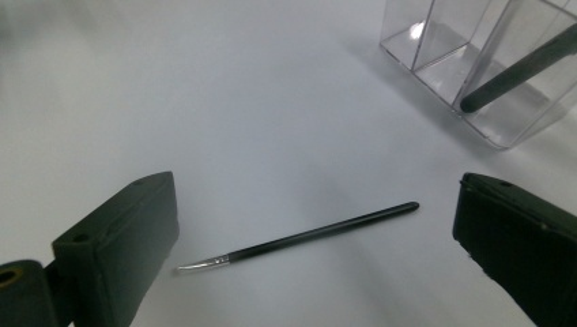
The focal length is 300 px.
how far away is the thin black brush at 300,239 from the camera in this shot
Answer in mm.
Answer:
Roughly 173 millimetres.
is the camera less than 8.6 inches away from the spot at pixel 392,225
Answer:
Yes.
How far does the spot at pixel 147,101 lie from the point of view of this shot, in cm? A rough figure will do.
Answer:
Roughly 25 centimetres.
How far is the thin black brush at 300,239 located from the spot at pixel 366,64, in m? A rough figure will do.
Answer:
Roughly 0.15 metres.
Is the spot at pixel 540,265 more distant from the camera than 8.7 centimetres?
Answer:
No.
